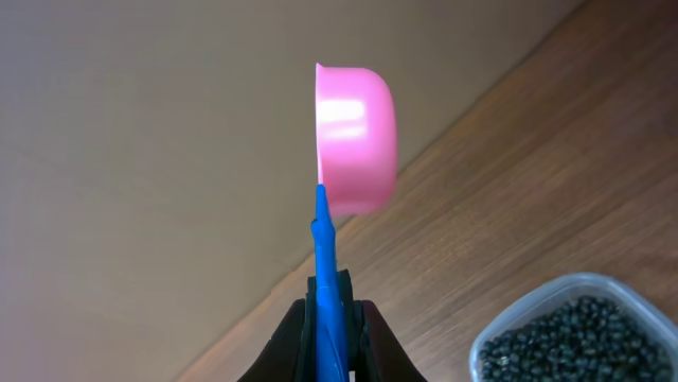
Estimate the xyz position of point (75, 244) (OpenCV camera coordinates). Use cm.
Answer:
(-35.4, 7.3, 46.4)

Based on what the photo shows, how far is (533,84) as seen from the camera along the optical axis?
496 millimetres

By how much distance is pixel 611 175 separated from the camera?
38.7 cm

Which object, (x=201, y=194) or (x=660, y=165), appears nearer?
(x=660, y=165)

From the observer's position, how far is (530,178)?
1.457 feet

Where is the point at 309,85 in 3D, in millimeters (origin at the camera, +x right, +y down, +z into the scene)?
(-33, -135, 441)

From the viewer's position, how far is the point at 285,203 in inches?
21.74

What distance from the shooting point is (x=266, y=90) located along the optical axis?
16.72 inches

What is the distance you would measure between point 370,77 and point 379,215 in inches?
17.57

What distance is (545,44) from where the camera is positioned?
1.673ft

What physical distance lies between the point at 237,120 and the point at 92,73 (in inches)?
6.12

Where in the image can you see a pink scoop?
[358, 138]

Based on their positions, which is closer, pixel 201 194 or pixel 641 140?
pixel 641 140

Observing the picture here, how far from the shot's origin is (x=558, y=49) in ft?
1.62

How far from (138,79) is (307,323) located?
0.38m

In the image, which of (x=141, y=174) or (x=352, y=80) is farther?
(x=141, y=174)

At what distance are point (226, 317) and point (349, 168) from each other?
2.118 feet

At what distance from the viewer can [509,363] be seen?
12.60 inches
